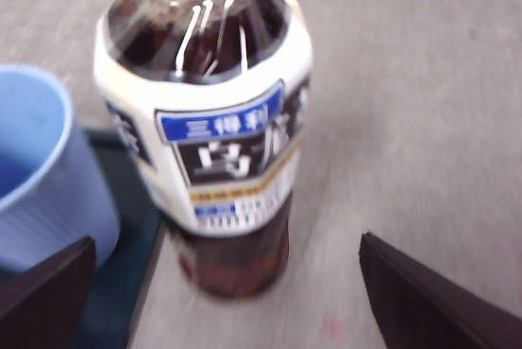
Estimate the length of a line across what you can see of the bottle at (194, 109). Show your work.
Actual size ≈ 5.6 cm
Endpoints: (109, 109), (304, 109)
Size in pixels = 304 - 109 = 195 px
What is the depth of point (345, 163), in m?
0.28
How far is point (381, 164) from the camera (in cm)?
28.1
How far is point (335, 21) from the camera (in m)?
0.36
